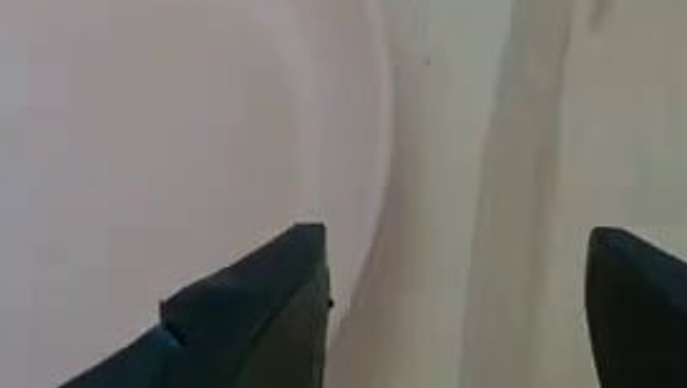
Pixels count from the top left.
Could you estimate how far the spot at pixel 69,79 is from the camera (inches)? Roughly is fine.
9

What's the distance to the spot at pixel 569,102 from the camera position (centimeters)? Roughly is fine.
20

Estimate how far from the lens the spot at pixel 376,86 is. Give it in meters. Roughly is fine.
0.19

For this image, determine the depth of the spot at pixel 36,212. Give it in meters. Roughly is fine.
0.21

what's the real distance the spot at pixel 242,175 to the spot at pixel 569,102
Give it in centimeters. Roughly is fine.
8

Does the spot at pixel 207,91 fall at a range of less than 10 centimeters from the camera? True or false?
false

